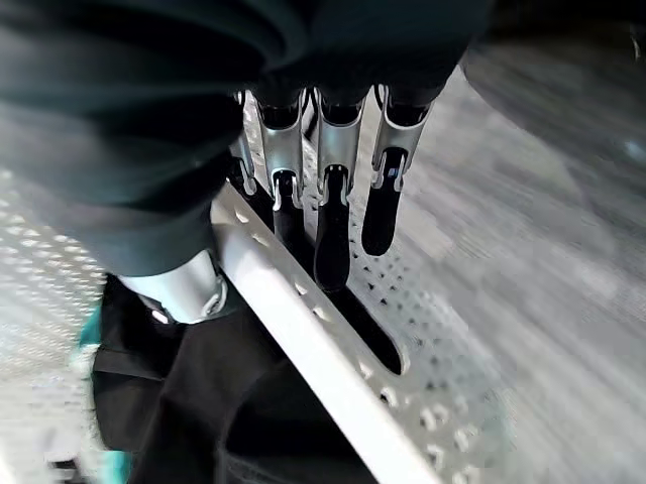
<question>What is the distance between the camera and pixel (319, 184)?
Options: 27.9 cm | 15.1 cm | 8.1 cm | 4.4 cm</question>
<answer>15.1 cm</answer>
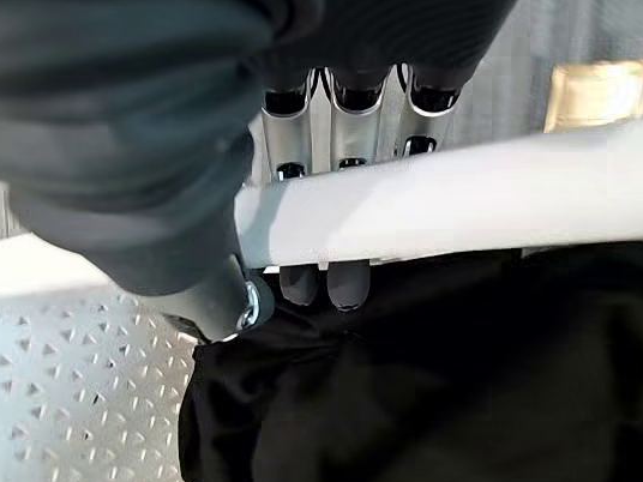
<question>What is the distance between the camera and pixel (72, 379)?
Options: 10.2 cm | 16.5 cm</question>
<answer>16.5 cm</answer>
